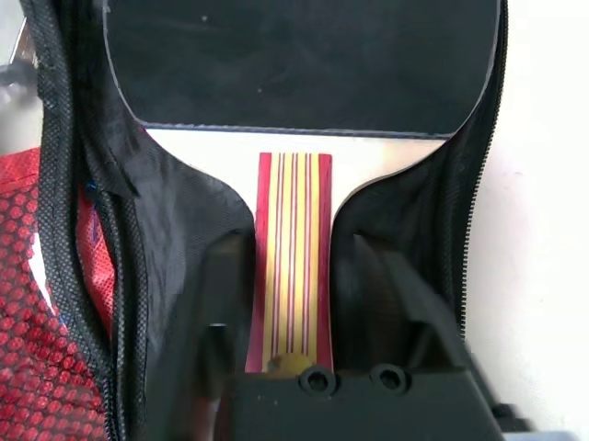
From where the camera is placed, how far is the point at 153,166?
5.02 inches

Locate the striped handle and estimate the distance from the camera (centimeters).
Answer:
(294, 248), 11.7 centimeters

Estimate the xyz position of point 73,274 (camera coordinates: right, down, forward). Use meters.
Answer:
(-0.073, 0.017, 0.121)

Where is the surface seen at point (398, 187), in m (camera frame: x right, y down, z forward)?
(0.039, -0.013, 0.127)

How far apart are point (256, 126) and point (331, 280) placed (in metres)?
0.06

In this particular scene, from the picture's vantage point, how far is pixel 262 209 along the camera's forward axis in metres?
0.12

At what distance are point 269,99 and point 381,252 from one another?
6.6cm

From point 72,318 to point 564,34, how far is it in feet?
0.69

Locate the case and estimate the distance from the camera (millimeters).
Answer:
(442,220), 128 millimeters

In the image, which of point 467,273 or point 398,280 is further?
point 467,273

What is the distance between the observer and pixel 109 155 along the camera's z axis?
0.427 feet

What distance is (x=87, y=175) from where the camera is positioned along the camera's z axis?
0.429 ft

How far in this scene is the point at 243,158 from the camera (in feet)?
0.41

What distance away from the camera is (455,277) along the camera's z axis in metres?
0.13

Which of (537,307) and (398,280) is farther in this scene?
(537,307)

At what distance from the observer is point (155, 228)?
125 millimetres

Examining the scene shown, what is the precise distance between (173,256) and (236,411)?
75 millimetres

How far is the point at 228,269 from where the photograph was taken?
10.0 centimetres

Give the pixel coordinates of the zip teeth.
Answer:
[471, 210]
